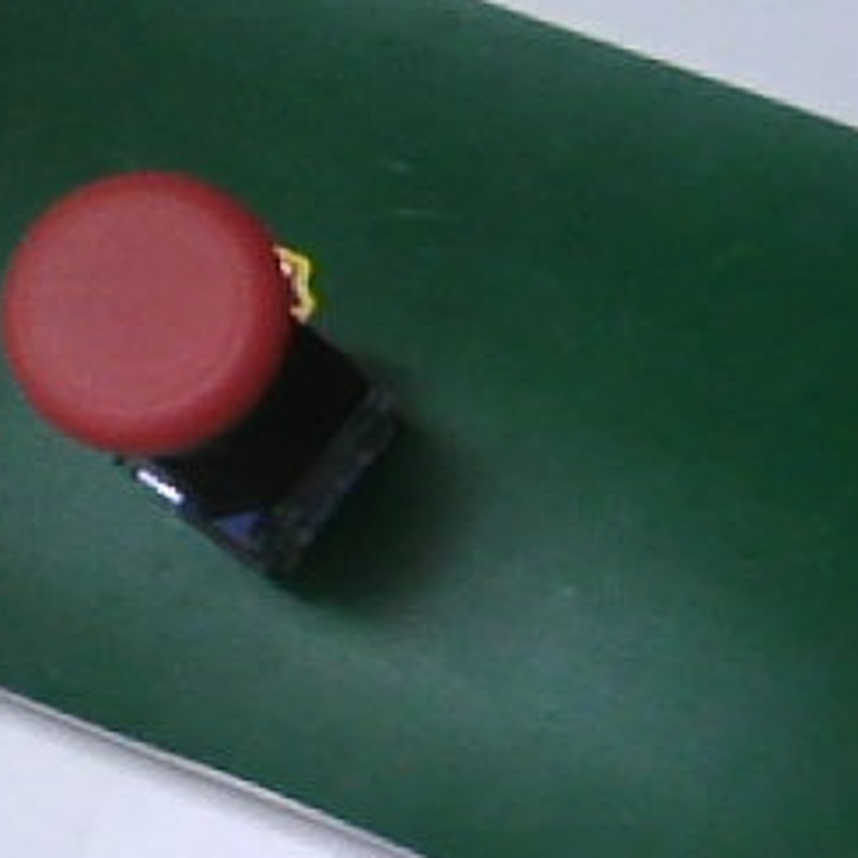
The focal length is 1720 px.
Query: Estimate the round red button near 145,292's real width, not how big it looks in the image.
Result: 1.5 in
